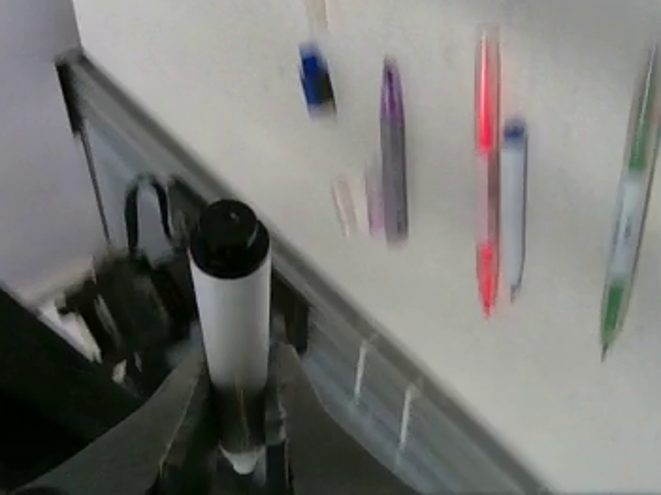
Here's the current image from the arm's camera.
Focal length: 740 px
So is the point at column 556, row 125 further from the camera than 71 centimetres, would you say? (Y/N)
N.
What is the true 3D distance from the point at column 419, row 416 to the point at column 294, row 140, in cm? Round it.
20 centimetres.
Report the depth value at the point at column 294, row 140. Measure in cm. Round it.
48 centimetres.
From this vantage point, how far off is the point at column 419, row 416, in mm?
505 millimetres.
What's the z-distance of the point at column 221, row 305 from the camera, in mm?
100 millimetres.
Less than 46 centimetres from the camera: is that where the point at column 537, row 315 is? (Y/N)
Y.
